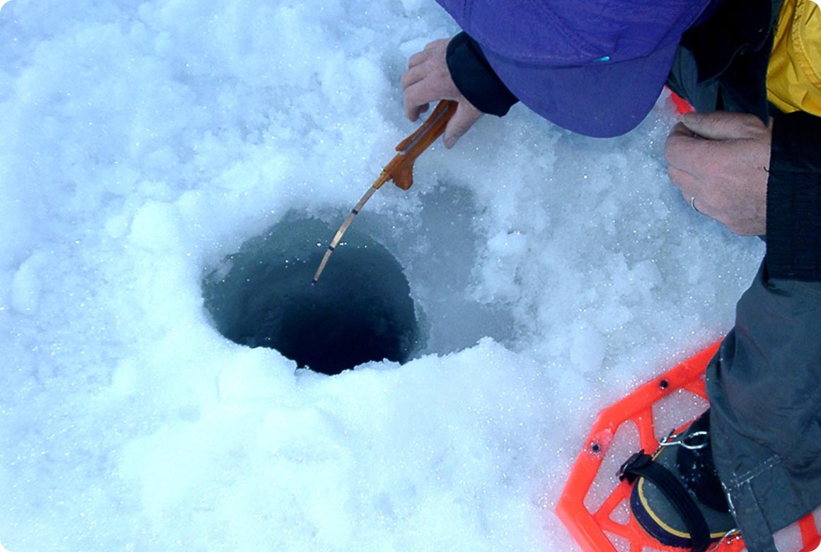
**Question:** How far away does the black cuff @ (477, 76) sit from the point where this was shot, in cm? Roughly is fine.
**Answer:** Its depth is about 98 cm.

**Question:** The length of the black cuff @ (477, 76) is what, in cm? Roughly is fine.
**Answer:** Approximately 9 cm.

